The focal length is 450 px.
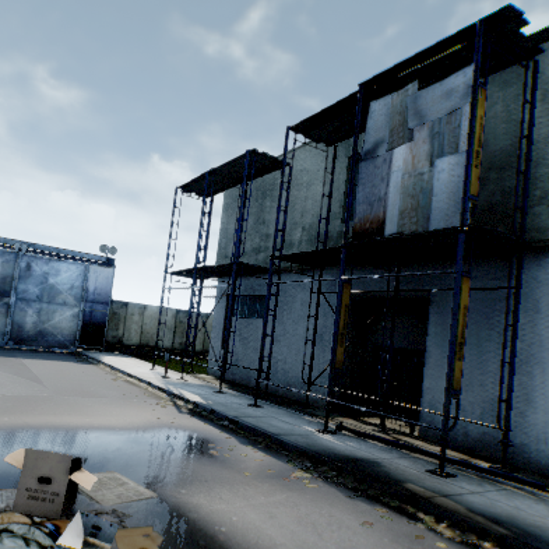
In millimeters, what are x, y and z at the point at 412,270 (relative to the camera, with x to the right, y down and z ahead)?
(3848, -59, 13704)

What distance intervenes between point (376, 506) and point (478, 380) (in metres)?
5.83

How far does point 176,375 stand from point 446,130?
46.9 ft

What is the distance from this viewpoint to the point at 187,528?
498 centimetres

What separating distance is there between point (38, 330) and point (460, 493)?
24.4m

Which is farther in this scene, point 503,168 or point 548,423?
point 503,168

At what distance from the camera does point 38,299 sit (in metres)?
25.1

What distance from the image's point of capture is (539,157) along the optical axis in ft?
37.6

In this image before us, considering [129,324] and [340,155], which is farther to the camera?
[129,324]

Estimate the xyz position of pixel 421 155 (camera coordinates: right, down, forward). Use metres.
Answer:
(3.10, -2.55, 10.63)

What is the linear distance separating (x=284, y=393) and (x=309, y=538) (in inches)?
467

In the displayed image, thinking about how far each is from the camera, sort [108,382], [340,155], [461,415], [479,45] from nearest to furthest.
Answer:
1. [479,45]
2. [461,415]
3. [108,382]
4. [340,155]

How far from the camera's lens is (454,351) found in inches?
356

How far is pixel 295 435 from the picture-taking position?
33.8 ft

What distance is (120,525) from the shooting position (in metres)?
4.73

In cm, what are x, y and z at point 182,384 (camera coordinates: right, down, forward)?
(-354, 421, 1636)

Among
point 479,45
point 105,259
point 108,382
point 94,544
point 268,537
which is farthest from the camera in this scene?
point 105,259

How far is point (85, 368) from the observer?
747 inches

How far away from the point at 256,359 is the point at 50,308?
47.6 ft

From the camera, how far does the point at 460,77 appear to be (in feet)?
33.6

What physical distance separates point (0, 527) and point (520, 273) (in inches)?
415

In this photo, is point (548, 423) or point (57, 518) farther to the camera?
point (548, 423)

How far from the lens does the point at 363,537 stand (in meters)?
5.68
